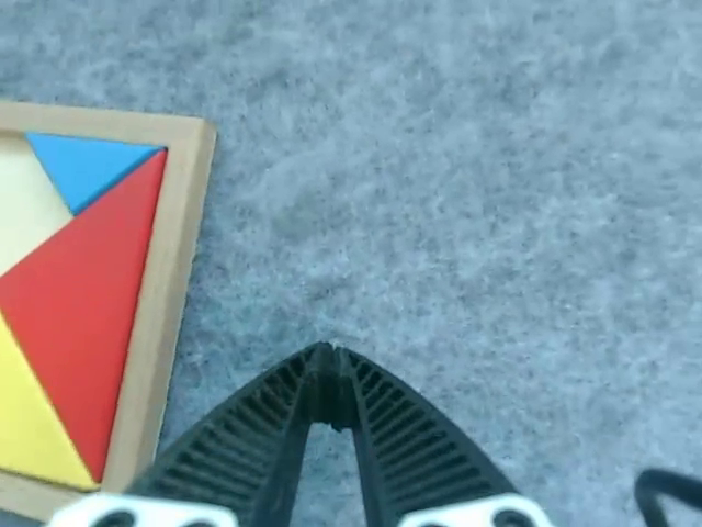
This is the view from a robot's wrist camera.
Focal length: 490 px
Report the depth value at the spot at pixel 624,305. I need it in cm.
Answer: 12.8 centimeters.
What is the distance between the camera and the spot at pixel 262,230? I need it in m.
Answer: 0.145 meters.
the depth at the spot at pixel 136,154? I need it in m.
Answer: 0.145 meters.
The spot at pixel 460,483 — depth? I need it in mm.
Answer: 82 millimeters.
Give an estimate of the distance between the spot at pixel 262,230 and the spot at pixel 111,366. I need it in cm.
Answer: 5.6 centimeters.
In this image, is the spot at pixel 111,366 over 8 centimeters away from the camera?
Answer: Yep.
